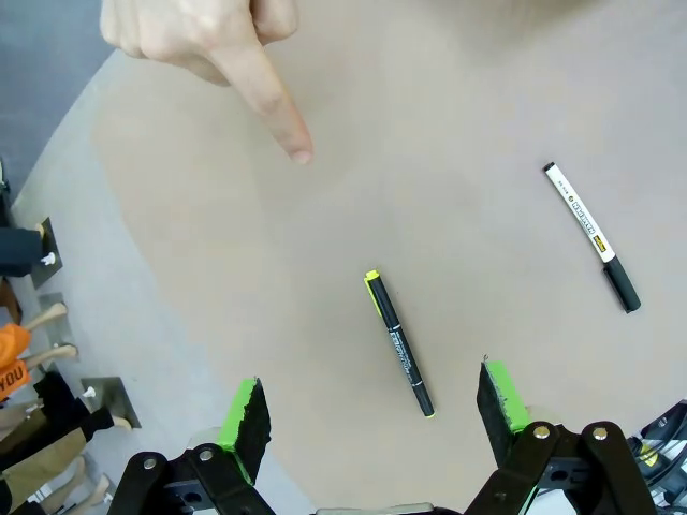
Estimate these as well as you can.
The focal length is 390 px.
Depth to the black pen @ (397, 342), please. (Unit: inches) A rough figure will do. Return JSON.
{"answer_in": 12}

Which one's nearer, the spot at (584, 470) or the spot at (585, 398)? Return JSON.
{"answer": "spot at (584, 470)"}

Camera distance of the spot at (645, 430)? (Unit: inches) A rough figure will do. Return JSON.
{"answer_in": 15}

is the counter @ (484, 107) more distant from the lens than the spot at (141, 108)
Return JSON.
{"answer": false}

